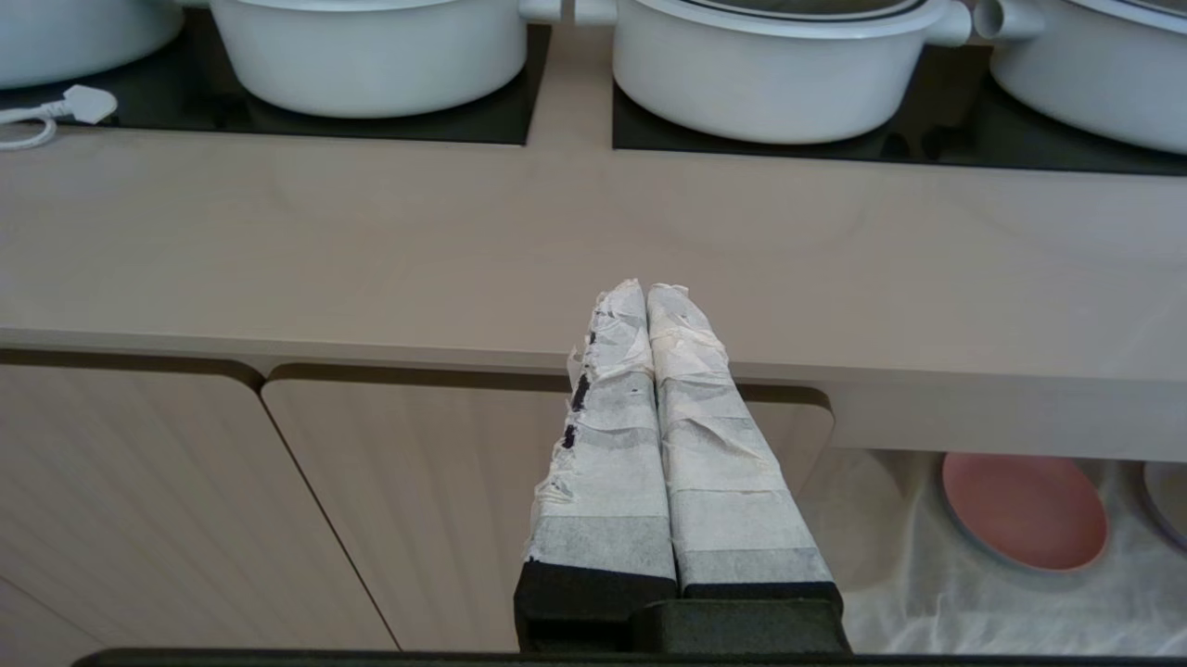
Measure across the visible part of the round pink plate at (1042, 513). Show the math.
Physical size ~ 19.0 cm
Endpoints: (952, 509), (1106, 516)
Size in the image = sqrt((1106 - 952)**2 + (516 - 509)**2) = 154 px
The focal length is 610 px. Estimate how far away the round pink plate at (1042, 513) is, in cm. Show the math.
Distance from the camera = focal length * physical size / size in the image = 610 * 19.0 / 154 = 75.3 cm
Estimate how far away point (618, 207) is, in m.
0.507
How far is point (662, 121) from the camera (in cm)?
61.5
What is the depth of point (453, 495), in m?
0.502
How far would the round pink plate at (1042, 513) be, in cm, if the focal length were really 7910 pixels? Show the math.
Distance from the camera = focal length * physical size / size in the image = 7910 * 19.0 / 154 = 975.9 cm
